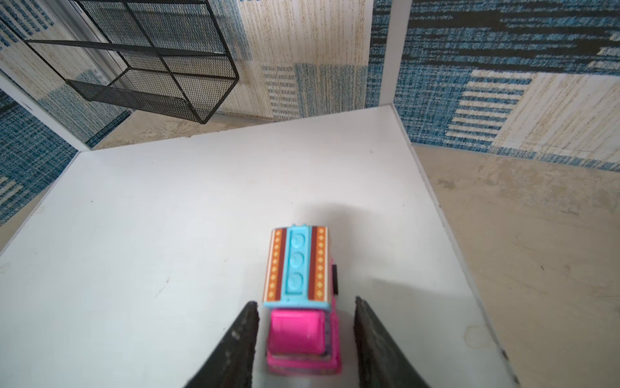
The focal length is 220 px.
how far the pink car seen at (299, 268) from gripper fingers Around 2.5 centimetres.
